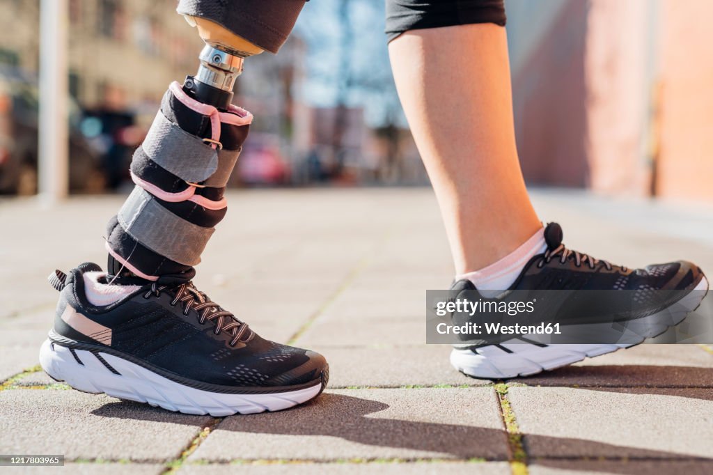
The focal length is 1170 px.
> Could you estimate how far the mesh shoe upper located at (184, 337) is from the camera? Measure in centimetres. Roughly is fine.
Depth: 113 centimetres.
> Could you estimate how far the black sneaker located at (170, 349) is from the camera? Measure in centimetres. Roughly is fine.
Depth: 113 centimetres.
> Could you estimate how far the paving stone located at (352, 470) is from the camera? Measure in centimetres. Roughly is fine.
Depth: 95 centimetres.
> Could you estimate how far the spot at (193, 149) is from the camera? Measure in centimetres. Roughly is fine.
Depth: 109 centimetres.
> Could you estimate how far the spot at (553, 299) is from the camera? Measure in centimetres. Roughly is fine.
Depth: 122 centimetres.
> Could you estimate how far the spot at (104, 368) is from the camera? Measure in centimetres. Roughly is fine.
Depth: 113 centimetres.
